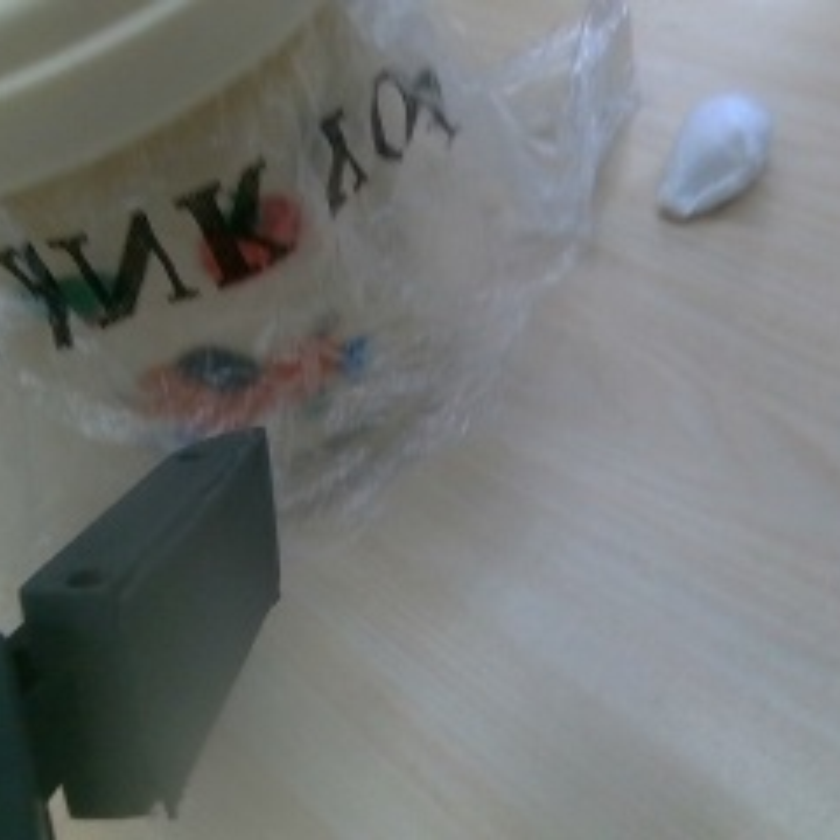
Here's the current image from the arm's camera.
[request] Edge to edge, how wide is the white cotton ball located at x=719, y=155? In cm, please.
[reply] 3.0 centimeters
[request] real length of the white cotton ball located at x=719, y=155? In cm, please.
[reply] 4.4 centimeters
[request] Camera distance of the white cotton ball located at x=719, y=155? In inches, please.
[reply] 9.9 inches
